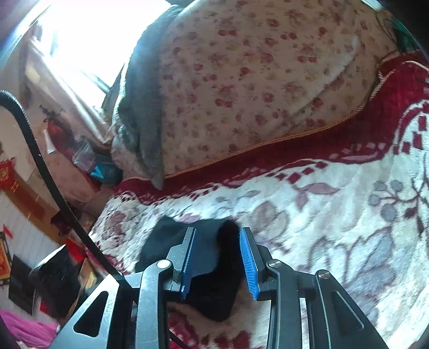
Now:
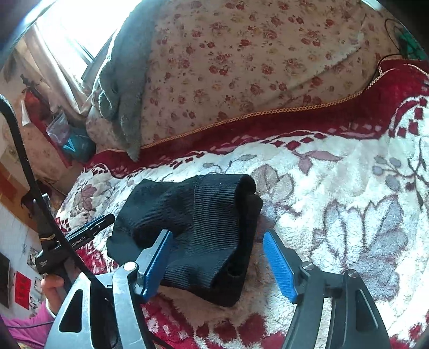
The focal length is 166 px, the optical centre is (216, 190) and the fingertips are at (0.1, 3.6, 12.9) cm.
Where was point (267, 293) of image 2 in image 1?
[254, 316]
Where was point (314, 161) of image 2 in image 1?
[310, 196]
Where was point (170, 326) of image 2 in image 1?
[183, 335]
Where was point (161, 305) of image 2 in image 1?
[177, 319]
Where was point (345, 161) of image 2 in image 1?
[341, 193]
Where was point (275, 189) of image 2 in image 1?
[271, 227]
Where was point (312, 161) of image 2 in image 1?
[309, 196]
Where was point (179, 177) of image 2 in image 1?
[196, 211]
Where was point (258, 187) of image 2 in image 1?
[255, 225]
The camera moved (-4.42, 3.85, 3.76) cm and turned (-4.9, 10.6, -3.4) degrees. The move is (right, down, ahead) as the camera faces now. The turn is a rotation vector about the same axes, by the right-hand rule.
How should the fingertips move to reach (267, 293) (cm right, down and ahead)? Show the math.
Match in image 1: (254, 316)
Lens distortion: significant, but it mostly cancels in the depth
Without the rotation = (254, 316) rotated by (4.9, -10.6, 3.4) degrees = (215, 294)
Shift in x = 215 - 267 = -52 px
Pixels from centre = 215 - 216 = -1 px
Depth = (focal length * move right - pixels from centre * move ahead) / shift = (166 * (-4.42) - (-1) * 3.76) / (-52) = (-733.72 - (-3.76)) / (-52) = -729.96 / (-52) = 14.0 cm
Right of the camera ~ 5.2 cm
Down from the camera ~ 10.5 cm
From the fingertips = (right, down, depth) - fingertips = (5.2, 10.5, 14.0) - (0.1, 3.6, 12.9) = (5.1, 6.9, 1.1) cm
Between the fingers? no
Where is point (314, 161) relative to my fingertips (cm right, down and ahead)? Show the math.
Match in image 1: (310, 196)
Lens distortion: too large to triangulate
Depth by eye ~ 21.2 cm
Right of the camera ~ 14.5 cm
Down from the camera ~ -4.3 cm
From the fingertips = (right, down, depth) - fingertips = (14.5, -4.3, 21.2) - (0.1, 3.6, 12.9) = (14.4, -7.9, 8.3) cm
Between the fingers? no
